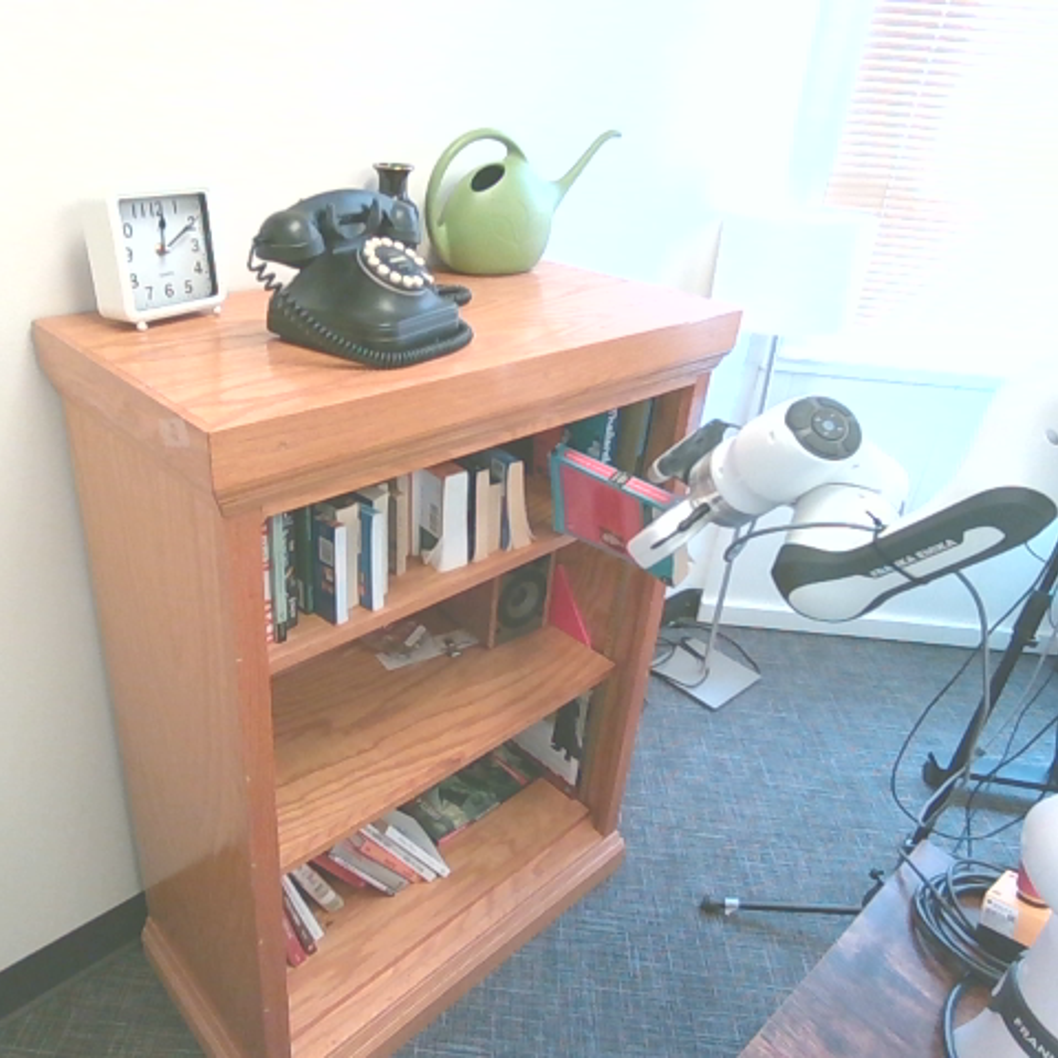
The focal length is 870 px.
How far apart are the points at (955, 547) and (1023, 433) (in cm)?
10.7
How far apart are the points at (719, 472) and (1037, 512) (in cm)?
28.2
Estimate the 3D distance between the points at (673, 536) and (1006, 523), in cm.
31.2
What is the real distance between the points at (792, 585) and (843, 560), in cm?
6.2
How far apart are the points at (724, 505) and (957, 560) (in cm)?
22.2
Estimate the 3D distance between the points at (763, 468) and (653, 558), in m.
0.173
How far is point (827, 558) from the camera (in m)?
0.804
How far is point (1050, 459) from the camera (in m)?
0.650
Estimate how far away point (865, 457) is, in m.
0.808
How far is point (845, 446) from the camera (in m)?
0.789
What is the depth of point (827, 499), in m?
0.836
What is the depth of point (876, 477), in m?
0.823
